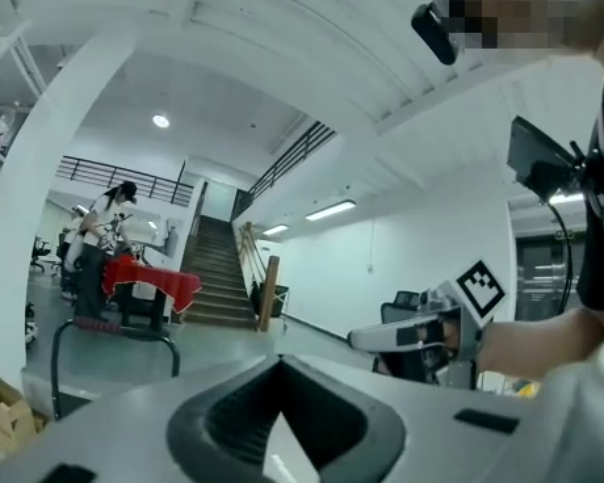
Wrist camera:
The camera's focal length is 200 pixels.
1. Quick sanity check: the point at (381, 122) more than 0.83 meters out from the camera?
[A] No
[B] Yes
B
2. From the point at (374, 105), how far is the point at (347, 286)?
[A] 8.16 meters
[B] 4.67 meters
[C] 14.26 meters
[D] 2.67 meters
D
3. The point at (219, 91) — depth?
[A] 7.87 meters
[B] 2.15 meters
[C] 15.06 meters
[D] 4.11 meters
D
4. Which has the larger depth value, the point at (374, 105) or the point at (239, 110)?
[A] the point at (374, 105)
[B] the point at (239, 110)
B
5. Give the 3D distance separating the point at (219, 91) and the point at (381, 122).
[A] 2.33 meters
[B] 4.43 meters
B
